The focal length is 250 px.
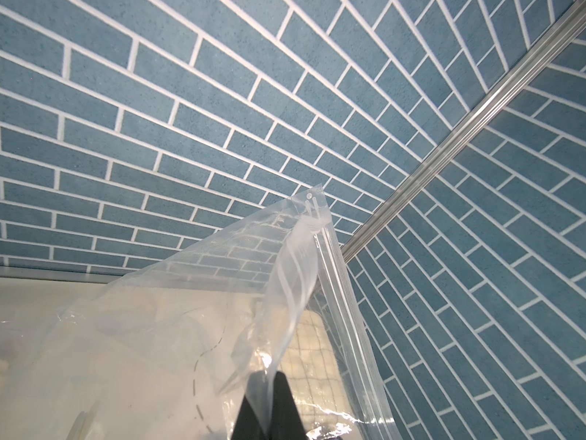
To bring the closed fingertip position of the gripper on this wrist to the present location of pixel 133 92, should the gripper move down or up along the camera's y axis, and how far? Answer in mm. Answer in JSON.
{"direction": "up", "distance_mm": 214}

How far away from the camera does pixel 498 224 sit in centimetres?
53.8

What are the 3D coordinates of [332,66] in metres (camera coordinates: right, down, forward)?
(0.057, -0.218, 0.401)

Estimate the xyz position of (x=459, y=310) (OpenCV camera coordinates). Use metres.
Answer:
(0.348, 0.180, 0.552)

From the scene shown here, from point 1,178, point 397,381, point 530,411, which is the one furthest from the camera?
point 397,381

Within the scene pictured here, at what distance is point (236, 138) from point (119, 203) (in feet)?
0.75

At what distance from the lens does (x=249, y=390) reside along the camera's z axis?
76mm

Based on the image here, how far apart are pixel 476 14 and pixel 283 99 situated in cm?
33.0

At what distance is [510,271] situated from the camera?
0.51 meters

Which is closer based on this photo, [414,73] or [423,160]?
[414,73]

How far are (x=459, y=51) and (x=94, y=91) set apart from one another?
1.890 ft

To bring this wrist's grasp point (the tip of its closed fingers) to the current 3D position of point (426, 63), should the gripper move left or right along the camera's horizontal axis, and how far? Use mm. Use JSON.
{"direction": "right", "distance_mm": 234}

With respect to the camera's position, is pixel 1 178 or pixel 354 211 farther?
pixel 354 211

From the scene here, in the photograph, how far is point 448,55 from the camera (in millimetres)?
473

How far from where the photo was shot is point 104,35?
0.890 ft

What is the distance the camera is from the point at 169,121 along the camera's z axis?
35.4cm

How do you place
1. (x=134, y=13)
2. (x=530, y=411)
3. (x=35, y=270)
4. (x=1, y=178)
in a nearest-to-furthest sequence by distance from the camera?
(x=134, y=13) → (x=1, y=178) → (x=35, y=270) → (x=530, y=411)

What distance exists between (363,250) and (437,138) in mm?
313

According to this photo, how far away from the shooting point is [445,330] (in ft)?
1.84

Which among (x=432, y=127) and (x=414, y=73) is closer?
(x=414, y=73)

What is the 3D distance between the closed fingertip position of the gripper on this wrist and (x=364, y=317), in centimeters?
67.0

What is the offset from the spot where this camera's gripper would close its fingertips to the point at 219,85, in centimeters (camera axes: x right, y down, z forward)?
(-9.6, -23.4, 26.0)

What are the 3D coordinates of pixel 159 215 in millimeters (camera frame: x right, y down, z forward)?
(-255, -7, 442)

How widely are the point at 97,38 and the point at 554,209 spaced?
73.6cm

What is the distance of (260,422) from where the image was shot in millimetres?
64

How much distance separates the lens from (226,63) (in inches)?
13.35

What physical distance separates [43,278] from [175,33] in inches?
17.91
